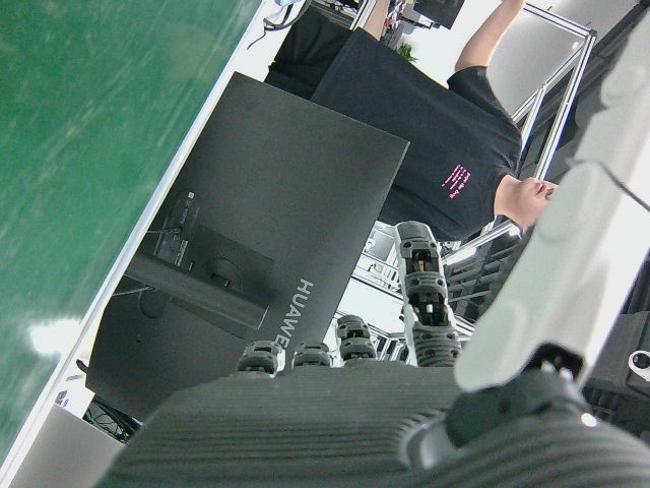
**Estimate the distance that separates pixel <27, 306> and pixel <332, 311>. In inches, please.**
17.8in

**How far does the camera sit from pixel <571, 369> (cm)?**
6.9cm

